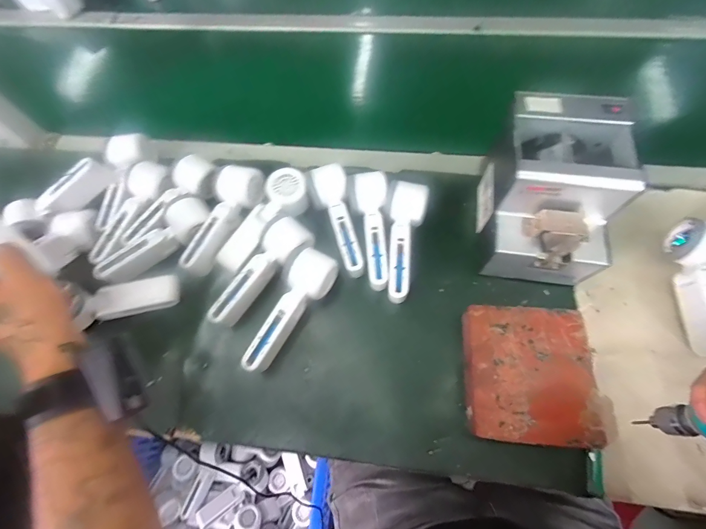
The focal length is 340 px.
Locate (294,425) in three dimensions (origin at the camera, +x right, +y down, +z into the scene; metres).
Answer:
(-0.069, 0.190, 0.400)

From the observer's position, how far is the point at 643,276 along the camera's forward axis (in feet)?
1.445

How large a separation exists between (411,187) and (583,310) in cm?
27.4

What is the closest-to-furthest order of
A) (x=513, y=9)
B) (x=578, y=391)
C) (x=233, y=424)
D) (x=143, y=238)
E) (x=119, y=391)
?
1. (x=119, y=391)
2. (x=578, y=391)
3. (x=233, y=424)
4. (x=143, y=238)
5. (x=513, y=9)

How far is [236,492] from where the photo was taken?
0.780 metres

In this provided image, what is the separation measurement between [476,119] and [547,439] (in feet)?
3.566

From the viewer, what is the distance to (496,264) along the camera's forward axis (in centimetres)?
41.1

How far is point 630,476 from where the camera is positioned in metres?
0.363

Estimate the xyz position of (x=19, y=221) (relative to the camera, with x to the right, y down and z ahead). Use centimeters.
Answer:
(-44.9, -5.7, 45.6)

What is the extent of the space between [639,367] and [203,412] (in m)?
0.528

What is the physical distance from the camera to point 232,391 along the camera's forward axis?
422 millimetres

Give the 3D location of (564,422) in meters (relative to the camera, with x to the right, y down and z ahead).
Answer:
(0.219, 0.163, 0.350)

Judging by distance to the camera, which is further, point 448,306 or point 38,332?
point 448,306

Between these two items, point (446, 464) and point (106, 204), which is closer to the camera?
point (446, 464)

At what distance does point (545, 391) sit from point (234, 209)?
445 millimetres

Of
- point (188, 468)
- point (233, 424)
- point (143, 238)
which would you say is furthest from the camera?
point (188, 468)

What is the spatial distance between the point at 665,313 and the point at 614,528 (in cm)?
31.2

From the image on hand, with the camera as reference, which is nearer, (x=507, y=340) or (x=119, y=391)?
(x=119, y=391)

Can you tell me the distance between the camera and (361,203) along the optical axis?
1.508 feet

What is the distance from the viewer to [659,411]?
0.283 metres

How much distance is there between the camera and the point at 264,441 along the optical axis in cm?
39.8

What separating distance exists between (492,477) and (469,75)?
1.100 m

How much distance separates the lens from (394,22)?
72.6 centimetres
